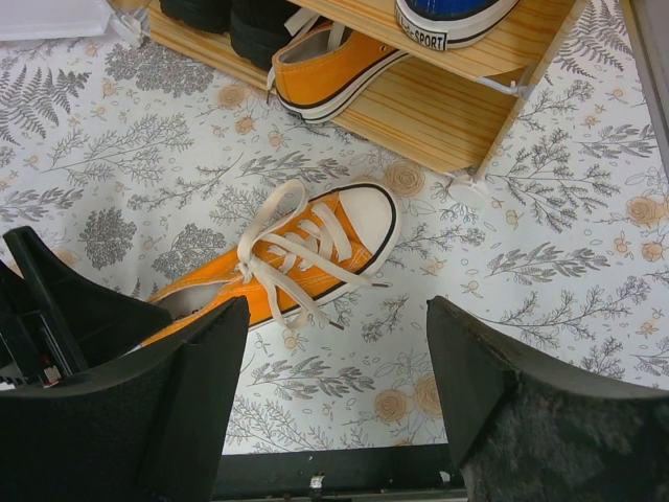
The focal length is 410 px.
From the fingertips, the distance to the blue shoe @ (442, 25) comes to 7.2 in.
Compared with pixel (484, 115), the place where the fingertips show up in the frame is lower.
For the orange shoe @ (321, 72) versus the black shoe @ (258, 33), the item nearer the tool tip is the orange shoe.
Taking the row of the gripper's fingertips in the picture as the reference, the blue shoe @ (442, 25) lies above it.
